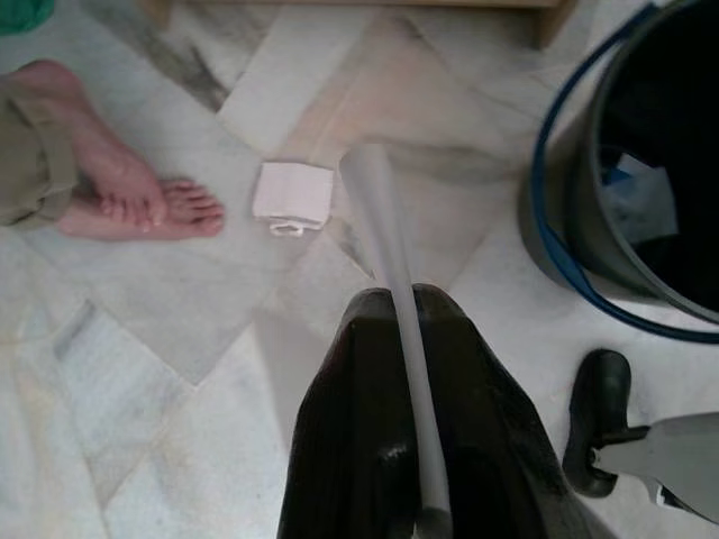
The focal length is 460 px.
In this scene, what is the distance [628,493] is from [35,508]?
0.826m

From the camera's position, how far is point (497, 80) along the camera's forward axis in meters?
0.653

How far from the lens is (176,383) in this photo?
0.644 meters

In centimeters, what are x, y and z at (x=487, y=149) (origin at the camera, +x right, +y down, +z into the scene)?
(18.3, -16.9, 64.7)

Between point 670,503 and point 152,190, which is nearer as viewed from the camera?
point 670,503

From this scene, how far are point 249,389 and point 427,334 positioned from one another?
0.613 m

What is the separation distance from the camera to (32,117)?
1.391ft

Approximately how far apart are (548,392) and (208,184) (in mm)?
565

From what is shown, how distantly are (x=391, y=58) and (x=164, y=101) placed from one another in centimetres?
34.3

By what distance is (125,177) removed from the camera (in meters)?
0.576

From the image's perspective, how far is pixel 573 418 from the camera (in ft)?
2.014

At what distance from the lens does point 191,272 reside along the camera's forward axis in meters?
0.653

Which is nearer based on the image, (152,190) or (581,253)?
(581,253)

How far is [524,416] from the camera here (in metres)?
0.062

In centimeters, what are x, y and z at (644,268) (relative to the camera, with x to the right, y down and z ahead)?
(22.2, 0.1, 35.0)

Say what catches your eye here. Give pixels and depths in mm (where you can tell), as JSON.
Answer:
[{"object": "marble floor", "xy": [169, 372], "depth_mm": 646}, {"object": "white straw", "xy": [388, 264]}]

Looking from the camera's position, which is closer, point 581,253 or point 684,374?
point 581,253

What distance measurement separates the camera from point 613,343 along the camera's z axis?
62.1cm
